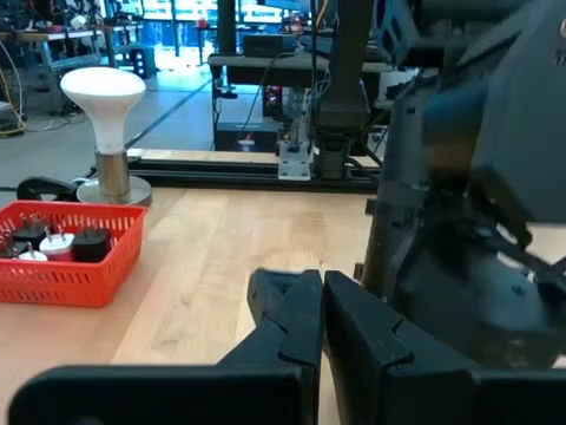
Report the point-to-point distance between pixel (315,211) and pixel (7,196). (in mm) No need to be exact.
Estimated: 2581 millimeters.
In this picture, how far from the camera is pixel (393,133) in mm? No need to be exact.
The depth is 202 millimeters.
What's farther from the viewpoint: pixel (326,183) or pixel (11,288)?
Pixel (326,183) is further away.
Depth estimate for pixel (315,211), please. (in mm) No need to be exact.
Maybe 539 millimeters.
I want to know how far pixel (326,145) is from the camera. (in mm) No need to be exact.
Its depth is about 592 millimeters.
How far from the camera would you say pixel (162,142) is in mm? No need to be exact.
3158 millimeters, roughly.
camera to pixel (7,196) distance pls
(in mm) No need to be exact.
The camera is 2404 millimeters from pixel (7,196).
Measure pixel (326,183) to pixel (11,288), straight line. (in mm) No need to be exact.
About 419 millimeters, straight-line.
